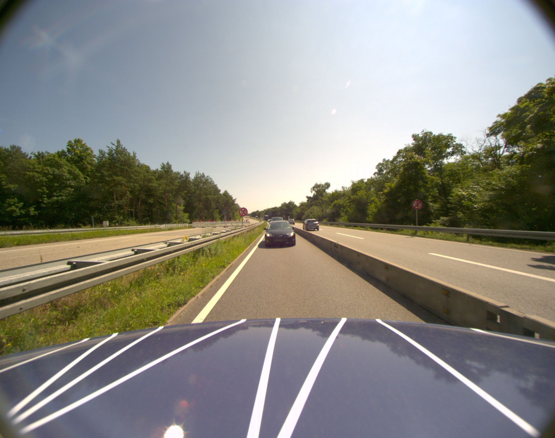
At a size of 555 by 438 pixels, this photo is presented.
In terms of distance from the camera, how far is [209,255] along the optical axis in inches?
287

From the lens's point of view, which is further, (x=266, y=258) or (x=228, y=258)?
(x=266, y=258)

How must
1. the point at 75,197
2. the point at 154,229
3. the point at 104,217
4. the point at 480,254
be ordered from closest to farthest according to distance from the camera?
1. the point at 480,254
2. the point at 154,229
3. the point at 75,197
4. the point at 104,217

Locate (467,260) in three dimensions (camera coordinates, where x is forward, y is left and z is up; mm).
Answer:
(6930, -6703, -1412)

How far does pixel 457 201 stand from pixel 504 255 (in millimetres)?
20138

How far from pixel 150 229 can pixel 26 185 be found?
80.4 feet

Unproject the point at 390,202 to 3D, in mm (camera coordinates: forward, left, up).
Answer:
(25781, -14822, 2469)

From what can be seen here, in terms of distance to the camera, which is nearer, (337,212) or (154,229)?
(154,229)

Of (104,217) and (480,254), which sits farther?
(104,217)

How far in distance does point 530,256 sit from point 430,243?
3.98 meters

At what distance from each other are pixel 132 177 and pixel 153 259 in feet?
126

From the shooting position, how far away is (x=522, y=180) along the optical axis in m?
10.4

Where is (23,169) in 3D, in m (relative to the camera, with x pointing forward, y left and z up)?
(28.71, 37.64, 7.58)

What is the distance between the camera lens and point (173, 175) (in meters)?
44.6

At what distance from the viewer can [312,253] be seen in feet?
30.6

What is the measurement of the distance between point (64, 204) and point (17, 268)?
37680mm

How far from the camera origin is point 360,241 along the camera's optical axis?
13.1 m

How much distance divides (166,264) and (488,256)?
1130 cm

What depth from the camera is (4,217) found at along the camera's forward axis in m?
27.3

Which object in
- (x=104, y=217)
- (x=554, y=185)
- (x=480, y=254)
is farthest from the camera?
(x=104, y=217)

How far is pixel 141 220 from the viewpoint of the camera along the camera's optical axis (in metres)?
40.1

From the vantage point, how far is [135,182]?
3525 centimetres

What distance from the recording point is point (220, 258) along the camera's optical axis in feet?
23.1
